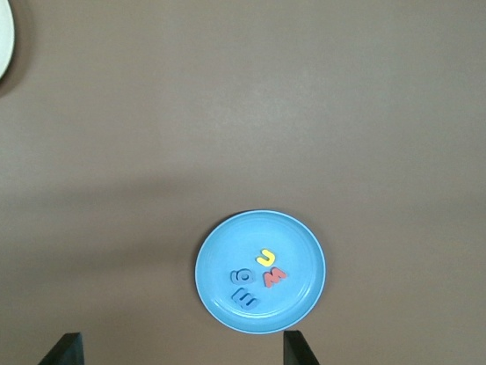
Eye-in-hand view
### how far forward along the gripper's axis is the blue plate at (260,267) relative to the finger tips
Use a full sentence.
For the fingertips to be even with the blue plate, the arm must advance 36.4 centimetres.

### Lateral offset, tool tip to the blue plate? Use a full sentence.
Seen from the wrist camera, the blue plate is offset from the fingertips by 9.9 centimetres right.

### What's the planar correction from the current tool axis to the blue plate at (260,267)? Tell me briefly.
Move the gripper 9.9 centimetres right and 7.0 centimetres down.

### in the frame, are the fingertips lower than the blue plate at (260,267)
Yes.

